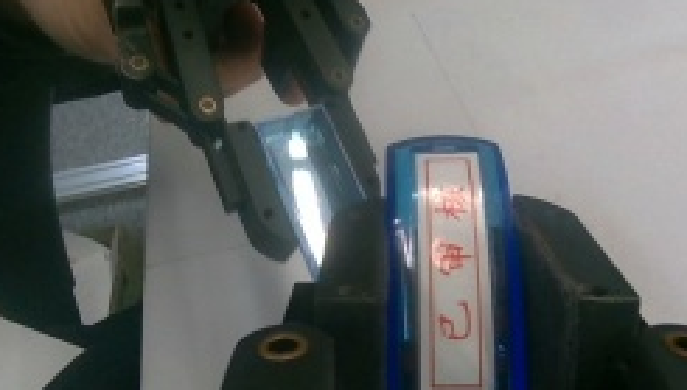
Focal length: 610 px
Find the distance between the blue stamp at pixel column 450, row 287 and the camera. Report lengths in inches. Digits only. 3.4
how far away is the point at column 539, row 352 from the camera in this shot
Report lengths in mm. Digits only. 82
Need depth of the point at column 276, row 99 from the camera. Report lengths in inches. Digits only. 16.1
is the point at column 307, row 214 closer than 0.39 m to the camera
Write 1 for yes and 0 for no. 1
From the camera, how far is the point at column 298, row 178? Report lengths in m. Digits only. 0.183
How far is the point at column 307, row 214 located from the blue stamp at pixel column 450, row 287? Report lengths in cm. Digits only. 9.7
